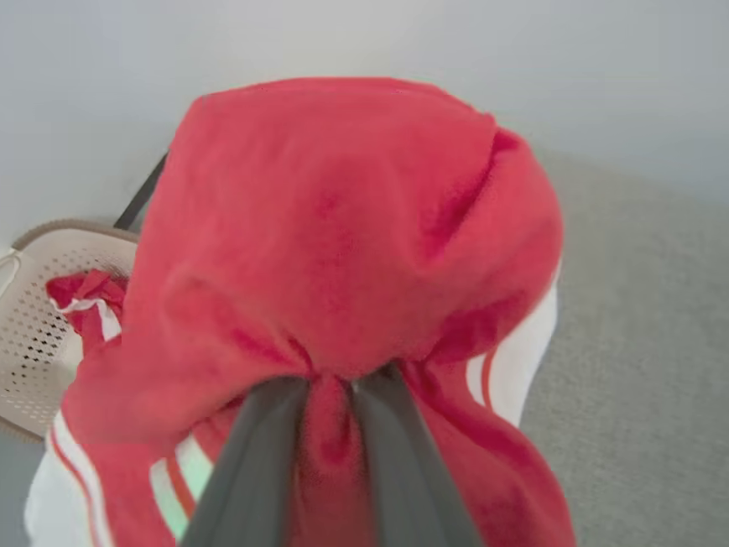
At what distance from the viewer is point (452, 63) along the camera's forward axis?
0.36m

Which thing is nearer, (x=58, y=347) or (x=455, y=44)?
(x=455, y=44)

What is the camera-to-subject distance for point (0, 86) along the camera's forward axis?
37.0 cm

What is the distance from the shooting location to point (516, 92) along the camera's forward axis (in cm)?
36.4

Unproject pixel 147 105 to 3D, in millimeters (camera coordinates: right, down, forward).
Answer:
(-319, -247, 568)

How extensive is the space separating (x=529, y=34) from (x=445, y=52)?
0.235 ft

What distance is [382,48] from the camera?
0.38m

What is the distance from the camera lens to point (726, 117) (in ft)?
1.02

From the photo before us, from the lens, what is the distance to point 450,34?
339 mm

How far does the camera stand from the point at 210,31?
1.469ft

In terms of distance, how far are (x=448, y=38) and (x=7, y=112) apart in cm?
45.2

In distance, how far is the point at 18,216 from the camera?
1.501ft

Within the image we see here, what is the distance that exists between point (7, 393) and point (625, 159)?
2.317 feet

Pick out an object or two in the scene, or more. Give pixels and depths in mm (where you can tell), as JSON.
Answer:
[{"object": "garment", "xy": [336, 237]}, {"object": "beige perforated basket", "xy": [10, 330], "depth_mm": 484}]

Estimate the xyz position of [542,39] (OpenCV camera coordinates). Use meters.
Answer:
(0.137, -0.181, 0.314)

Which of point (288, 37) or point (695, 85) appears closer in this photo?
point (695, 85)

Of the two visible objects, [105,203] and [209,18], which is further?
[105,203]

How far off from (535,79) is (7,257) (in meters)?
0.61
